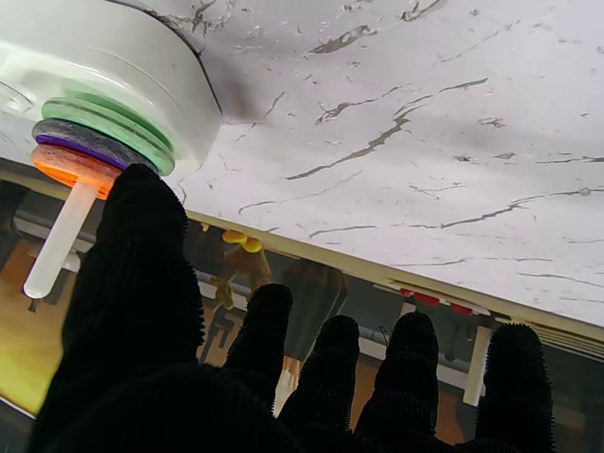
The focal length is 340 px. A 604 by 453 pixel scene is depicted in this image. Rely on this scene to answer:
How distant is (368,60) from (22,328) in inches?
38.84

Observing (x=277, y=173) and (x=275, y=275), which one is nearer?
(x=277, y=173)

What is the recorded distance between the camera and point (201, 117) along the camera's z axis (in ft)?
0.544

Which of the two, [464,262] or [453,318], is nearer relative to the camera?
[464,262]

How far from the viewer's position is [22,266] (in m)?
0.833

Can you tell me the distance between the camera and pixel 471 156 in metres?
0.152

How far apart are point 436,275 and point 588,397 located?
0.431 metres

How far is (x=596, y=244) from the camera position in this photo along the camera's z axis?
0.181 metres

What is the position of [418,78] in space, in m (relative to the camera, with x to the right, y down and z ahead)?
(0.042, -0.053, 0.123)

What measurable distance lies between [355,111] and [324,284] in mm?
529

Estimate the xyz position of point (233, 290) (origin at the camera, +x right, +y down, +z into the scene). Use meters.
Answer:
(-0.138, 0.131, 0.697)

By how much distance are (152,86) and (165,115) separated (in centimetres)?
1.2

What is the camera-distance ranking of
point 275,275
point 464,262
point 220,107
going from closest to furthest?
point 220,107 < point 464,262 < point 275,275

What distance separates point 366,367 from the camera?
0.601m

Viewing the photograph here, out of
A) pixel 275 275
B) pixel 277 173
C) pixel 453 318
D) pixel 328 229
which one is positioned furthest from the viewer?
pixel 275 275

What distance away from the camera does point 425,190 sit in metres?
0.197

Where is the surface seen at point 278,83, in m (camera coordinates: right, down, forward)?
(-0.010, -0.063, 0.156)

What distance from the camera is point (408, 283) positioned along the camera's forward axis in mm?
620

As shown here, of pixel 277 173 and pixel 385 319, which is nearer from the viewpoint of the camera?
pixel 277 173

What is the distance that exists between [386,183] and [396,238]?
93mm

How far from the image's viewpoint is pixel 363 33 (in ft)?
0.375

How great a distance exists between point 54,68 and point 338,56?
11.1 centimetres

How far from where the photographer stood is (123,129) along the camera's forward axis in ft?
0.467
